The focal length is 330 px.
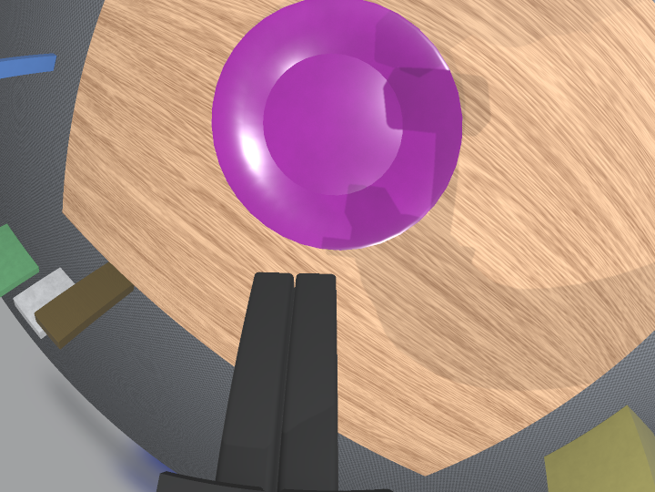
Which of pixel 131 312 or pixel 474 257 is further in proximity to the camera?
pixel 131 312

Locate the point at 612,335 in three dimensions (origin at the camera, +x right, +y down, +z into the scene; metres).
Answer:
(0.301, 0.094, 0.243)

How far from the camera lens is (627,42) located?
0.14m

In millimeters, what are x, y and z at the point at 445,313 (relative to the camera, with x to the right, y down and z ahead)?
(111, 64, 290)

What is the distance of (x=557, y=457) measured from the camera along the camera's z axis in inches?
48.68

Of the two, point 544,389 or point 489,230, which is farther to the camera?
point 544,389

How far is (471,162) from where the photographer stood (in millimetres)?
230

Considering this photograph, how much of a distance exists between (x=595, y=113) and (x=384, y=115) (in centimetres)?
17.3

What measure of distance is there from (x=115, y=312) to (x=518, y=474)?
9.127 feet

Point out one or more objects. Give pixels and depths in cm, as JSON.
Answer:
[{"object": "plate", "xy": [337, 123], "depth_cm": 24.4}]

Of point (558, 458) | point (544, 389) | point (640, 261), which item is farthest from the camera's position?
point (558, 458)

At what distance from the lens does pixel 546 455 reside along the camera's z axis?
51.89 inches

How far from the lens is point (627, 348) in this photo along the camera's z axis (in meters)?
0.24

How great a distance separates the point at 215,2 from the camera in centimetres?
22.5

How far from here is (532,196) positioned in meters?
0.22

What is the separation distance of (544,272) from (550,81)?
0.528 feet

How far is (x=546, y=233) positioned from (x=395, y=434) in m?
0.32

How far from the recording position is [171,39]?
25.0cm
